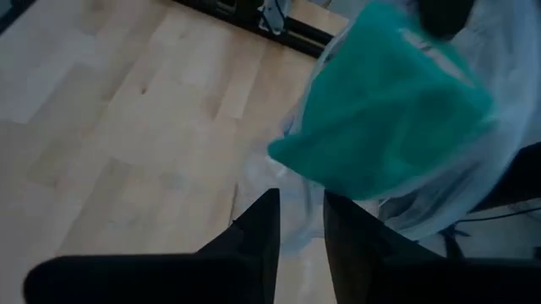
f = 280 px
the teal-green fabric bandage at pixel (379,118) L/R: Right.
